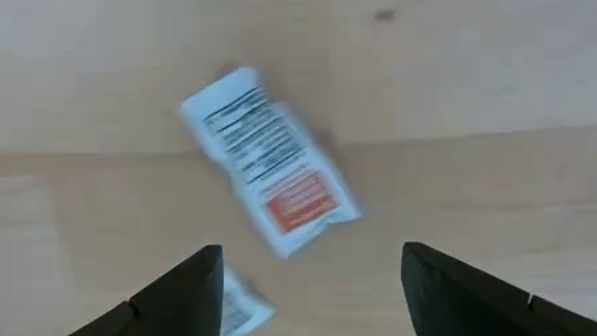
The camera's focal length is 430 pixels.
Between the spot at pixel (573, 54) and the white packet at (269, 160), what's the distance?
9.5 cm
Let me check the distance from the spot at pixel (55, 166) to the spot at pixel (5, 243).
3.4 cm
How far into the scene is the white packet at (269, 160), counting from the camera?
13.2 cm
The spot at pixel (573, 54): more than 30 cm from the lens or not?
nope
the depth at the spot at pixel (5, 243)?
13.5 cm
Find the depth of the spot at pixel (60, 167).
12.8 cm
